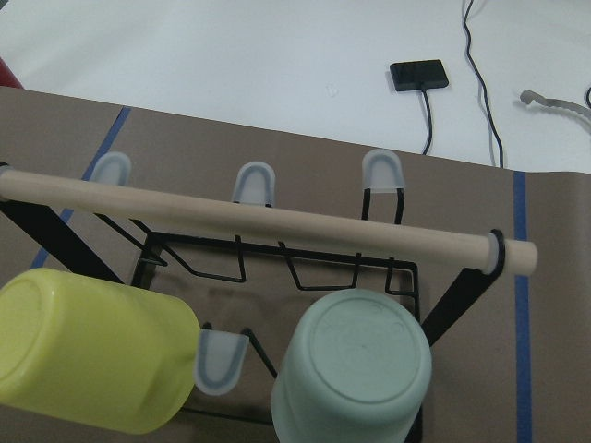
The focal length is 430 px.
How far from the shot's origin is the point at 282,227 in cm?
17.8

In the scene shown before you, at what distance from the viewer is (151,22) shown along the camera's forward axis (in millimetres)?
688

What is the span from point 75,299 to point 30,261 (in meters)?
0.234

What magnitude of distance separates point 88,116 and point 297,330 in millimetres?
384

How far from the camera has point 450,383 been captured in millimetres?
314

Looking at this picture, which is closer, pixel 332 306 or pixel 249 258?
pixel 332 306

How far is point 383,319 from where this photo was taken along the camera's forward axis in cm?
18.0

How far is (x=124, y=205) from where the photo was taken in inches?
7.35

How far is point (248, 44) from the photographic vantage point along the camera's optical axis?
654 mm

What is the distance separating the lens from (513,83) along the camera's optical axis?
0.599 meters

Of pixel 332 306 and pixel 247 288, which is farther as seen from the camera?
pixel 247 288

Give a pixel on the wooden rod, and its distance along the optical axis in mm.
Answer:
[268, 221], 179 mm

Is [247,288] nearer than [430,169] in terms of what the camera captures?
Yes

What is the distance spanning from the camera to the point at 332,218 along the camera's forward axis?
7.03 inches

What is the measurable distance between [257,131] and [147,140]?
0.367ft

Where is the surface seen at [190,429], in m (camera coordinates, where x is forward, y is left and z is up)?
(0.305, 0.075, -0.147)

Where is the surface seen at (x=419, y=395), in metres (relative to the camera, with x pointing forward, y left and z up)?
(0.167, -0.048, -0.067)

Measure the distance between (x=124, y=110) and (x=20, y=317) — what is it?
0.328 meters
